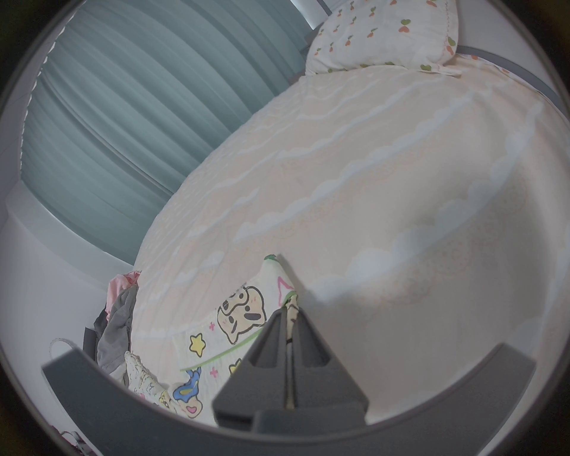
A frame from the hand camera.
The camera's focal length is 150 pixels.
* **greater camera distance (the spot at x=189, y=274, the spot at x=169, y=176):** The spot at x=169, y=176
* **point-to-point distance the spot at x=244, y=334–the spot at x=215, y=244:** 12 cm
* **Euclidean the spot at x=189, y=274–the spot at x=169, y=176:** 135 cm
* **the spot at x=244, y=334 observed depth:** 9 cm
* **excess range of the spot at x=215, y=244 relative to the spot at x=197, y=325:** 6 cm
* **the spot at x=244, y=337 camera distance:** 9 cm
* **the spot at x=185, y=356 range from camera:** 11 cm
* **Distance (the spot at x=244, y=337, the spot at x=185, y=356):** 9 cm
